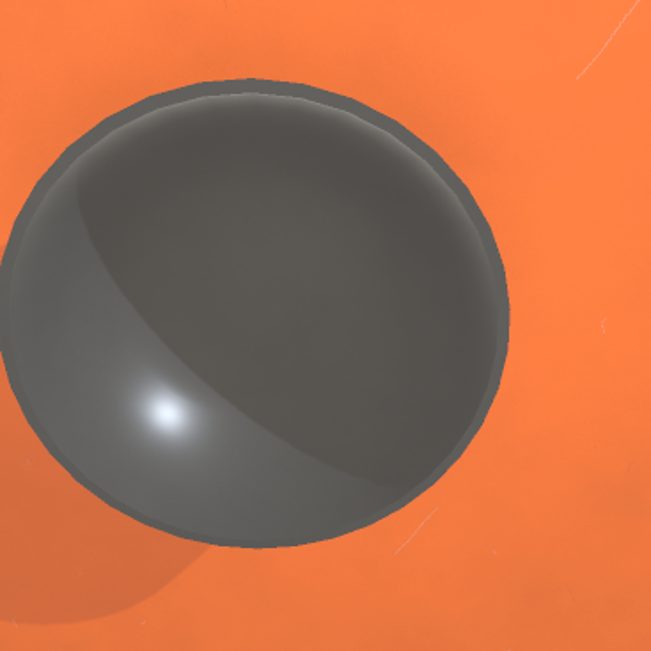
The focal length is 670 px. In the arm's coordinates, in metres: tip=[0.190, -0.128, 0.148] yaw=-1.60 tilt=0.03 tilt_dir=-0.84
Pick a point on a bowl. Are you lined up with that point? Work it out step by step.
Bowl: pixel (252, 313)
Spot straight below the gripper: (294, 278)
Offset right in the image ≈ -0.014 m
Offset up in the image ≈ -0.011 m
Image right, in the arm's axes = (cos(yaw), sin(yaw)) = (cos(-1.60), sin(-1.60)) = (-0.029, -1.000)
Image up, in the arm's axes = (-sin(yaw), cos(yaw)) = (1.000, -0.029)
Move = offset right · image right + offset up · image up = -0.014 · (-0.029, -1.000) + (-0.011) · (1.000, -0.029) = (-0.011, 0.014) m
New position = tip + move = (0.190, -0.128) + (-0.011, 0.014) = (0.179, -0.114) m
Distance to move = √((-0.011)² + 0.014²) = 0.018 m
Lined up (within 0.02 m)? 0.018 < 0.02, so yes
